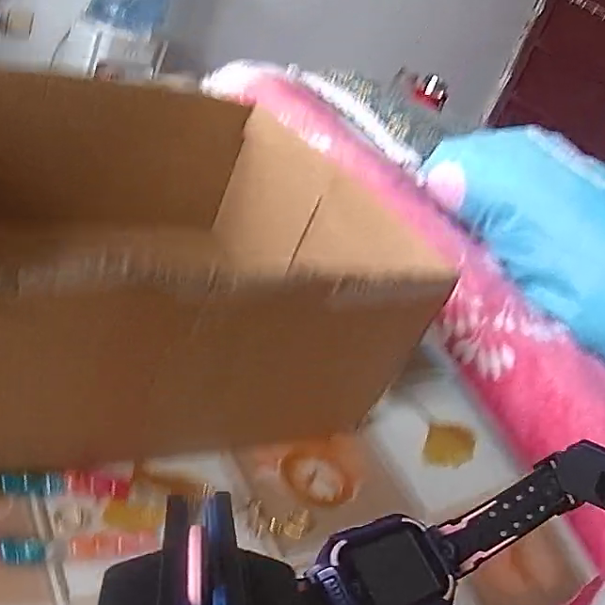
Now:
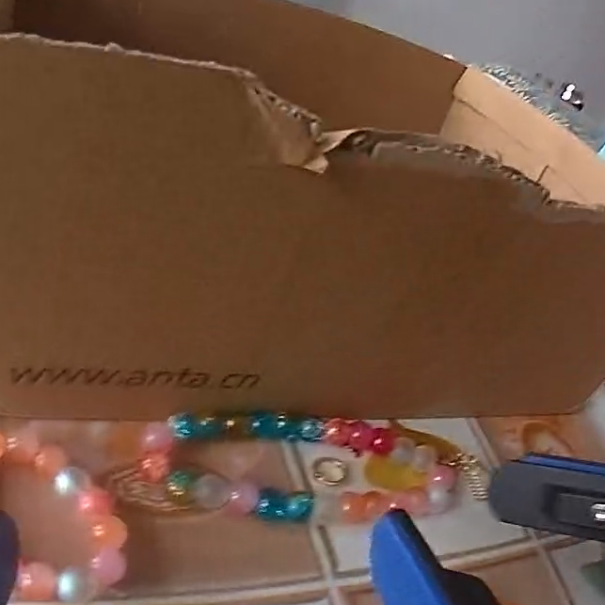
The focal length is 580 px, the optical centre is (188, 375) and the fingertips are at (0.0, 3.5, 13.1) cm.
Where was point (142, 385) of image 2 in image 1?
out of view
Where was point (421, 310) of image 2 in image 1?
[123, 384]
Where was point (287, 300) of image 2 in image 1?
out of view
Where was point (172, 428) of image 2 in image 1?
out of view
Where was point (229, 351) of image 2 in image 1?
out of view
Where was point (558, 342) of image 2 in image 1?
[294, 382]
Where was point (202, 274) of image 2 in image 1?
out of view
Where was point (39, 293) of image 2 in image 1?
out of view
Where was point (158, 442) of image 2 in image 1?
out of view
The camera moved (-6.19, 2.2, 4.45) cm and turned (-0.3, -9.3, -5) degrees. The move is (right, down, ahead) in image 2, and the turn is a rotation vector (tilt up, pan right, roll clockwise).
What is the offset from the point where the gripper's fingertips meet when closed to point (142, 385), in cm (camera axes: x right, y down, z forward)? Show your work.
Same point in image 1: out of view, so can't triangulate
Depth ≈ 16.7 cm
Right of the camera = (x - centre x) * depth / focal length = (142 - 188) * 16.7 / 580 = -1.3 cm
Down from the camera = (y - centre y) * depth / focal length = (385 - 375) * 16.7 / 580 = 0.3 cm
From the fingertips = (right, down, depth) - fingertips = (-1.3, 0.3, 16.7) - (0.0, 3.5, 13.1) = (-1.3, -3.2, 3.6) cm
Would closing now pinch that exact spot? no
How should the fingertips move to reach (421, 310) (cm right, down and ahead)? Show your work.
Same point in image 1: (123, 384)
Lens distortion: too large to triangulate
Depth ≈ 16.7 cm
Right of the camera ≈ 7.2 cm
Down from the camera ≈ -2.0 cm
From the fingertips = (right, down, depth) - fingertips = (7.2, -2.0, 16.7) - (0.0, 3.5, 13.1) = (7.2, -5.5, 3.6) cm
Would closing now pinch that exact spot? no
